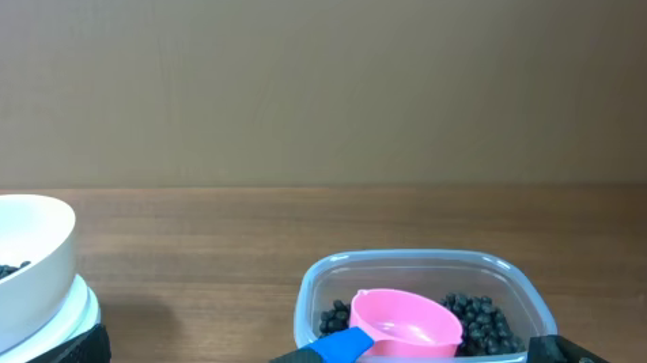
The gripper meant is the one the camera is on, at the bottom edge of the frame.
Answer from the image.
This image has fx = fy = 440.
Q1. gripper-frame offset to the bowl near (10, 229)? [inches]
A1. 11.2 inches to the left, 4.7 inches down and 10.6 inches forward

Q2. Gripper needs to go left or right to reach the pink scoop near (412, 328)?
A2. Right

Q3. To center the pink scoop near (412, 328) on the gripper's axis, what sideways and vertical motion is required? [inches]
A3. 2.5 inches to the right and 6.0 inches down

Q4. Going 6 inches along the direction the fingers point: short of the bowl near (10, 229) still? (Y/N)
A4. Y

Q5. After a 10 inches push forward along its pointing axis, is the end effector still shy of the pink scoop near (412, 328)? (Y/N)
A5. N

